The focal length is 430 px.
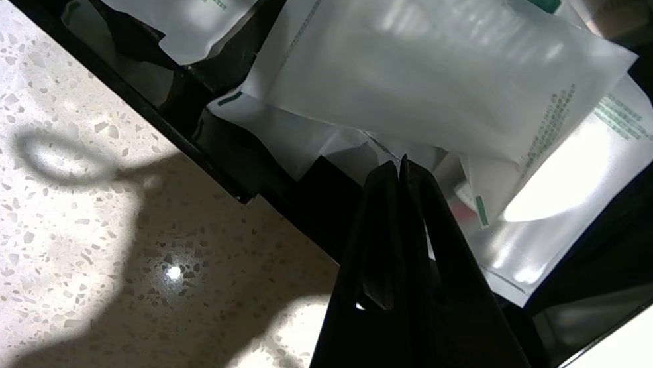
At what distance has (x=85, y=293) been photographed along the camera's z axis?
196 mm

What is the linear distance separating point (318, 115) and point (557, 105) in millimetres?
68

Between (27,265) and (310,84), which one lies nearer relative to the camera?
(310,84)

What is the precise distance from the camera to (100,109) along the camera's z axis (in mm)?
170

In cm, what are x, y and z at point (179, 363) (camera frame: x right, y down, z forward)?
(-7.0, 8.5, 20.9)

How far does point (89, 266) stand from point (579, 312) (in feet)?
0.661

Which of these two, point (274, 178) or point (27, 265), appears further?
point (27, 265)

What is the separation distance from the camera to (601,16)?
0.430ft

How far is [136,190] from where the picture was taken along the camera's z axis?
0.594 feet

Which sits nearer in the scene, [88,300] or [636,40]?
[636,40]

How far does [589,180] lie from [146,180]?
16.6cm

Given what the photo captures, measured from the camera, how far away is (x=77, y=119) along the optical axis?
0.172 metres

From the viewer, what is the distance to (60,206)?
183 mm

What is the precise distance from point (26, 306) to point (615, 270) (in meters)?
0.246

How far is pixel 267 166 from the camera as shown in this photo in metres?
0.142

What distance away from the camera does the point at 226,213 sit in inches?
7.26

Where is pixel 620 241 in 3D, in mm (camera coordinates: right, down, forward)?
(116, 22, 160)
